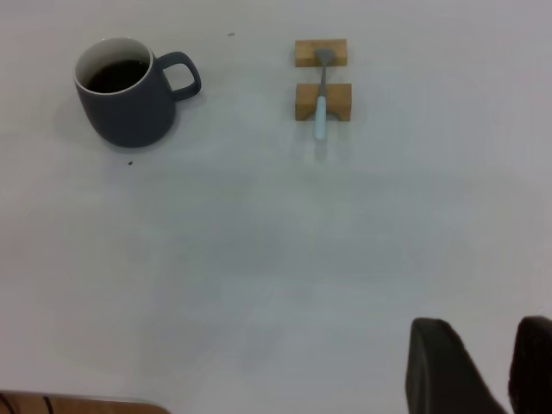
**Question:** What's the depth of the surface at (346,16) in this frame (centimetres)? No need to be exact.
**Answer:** 66 cm

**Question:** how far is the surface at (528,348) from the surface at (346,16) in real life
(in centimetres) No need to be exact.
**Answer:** 61 cm

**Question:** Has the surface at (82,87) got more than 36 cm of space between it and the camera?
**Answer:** yes

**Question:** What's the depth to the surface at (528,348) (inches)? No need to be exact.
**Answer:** 5 in

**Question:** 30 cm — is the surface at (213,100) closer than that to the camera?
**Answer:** no

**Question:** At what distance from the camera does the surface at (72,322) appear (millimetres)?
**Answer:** 486 mm

